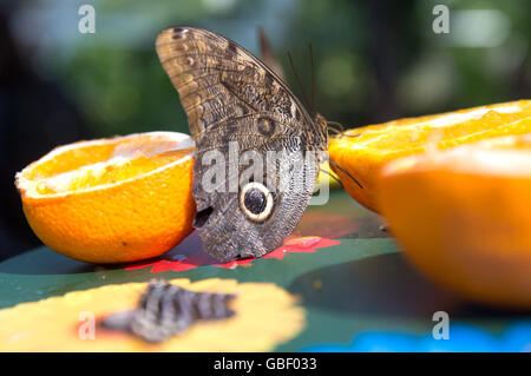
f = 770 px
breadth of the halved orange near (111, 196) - 3 in.
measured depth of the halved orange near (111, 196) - 12 in.
